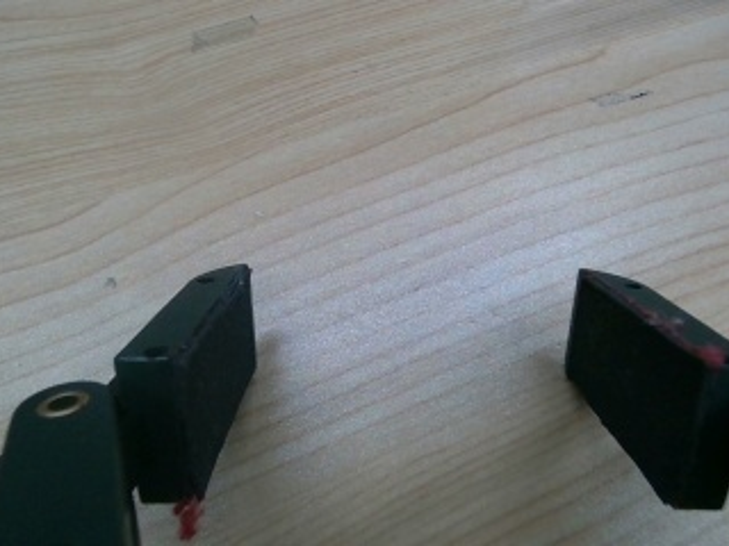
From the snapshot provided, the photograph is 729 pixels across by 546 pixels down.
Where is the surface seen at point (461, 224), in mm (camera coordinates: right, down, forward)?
(25, -12, 127)

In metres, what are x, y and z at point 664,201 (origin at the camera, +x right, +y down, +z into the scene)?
(0.079, -0.019, 0.130)

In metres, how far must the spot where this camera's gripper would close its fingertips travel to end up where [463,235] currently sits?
0.026

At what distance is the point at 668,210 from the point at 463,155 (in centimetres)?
5.5

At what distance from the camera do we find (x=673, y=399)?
0.223 feet

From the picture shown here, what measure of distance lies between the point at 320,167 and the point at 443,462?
0.081 metres

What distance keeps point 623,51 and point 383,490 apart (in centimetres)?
15.3

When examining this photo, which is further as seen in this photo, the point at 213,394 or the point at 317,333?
the point at 317,333

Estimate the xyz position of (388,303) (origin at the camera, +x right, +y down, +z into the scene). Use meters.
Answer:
(0.006, 0.007, 0.116)

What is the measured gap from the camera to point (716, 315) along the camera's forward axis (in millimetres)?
114

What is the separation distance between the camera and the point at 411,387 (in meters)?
0.106

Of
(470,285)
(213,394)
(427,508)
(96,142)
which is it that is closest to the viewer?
(213,394)

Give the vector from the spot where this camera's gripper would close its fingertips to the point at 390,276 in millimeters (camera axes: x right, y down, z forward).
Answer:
(-3, -7, 6)

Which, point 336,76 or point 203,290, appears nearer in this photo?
point 203,290

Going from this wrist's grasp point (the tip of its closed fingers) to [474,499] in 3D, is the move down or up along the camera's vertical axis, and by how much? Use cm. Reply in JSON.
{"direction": "down", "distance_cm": 3.6}

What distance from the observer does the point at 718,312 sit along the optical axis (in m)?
0.114

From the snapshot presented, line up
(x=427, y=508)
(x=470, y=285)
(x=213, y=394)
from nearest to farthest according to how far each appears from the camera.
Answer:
1. (x=213, y=394)
2. (x=427, y=508)
3. (x=470, y=285)

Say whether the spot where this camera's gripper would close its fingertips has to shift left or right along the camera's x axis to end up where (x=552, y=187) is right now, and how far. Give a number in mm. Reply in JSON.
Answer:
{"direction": "right", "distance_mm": 41}

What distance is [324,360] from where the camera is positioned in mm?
109

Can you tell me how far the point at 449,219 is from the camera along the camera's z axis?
0.418ft

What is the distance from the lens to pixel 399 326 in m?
0.113

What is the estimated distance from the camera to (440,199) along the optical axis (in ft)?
0.427

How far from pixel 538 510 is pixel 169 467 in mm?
70

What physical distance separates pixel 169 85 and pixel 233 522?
0.125m

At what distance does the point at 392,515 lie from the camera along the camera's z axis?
94 millimetres

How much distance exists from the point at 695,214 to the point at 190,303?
0.126 metres

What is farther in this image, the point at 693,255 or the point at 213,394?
the point at 693,255
